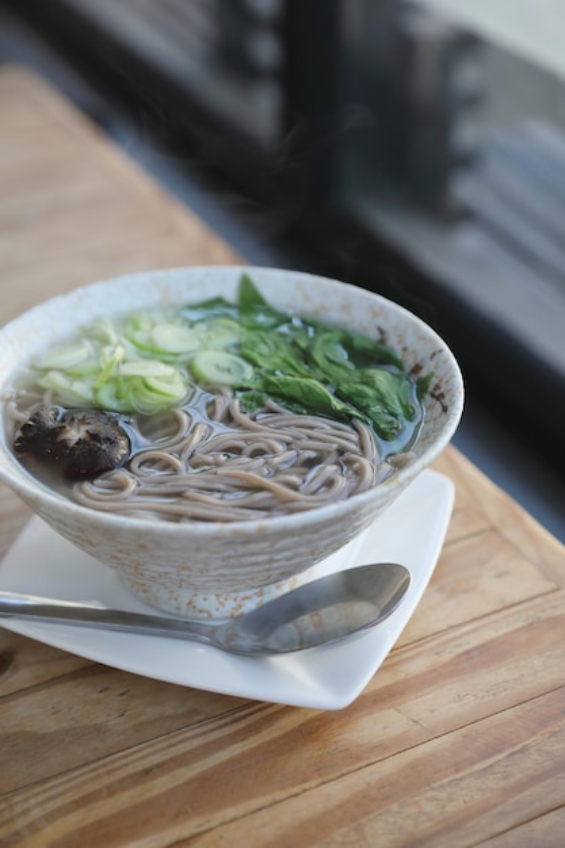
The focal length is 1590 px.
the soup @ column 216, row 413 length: 16cm
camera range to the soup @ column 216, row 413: 61cm
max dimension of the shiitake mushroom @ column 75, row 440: 4cm
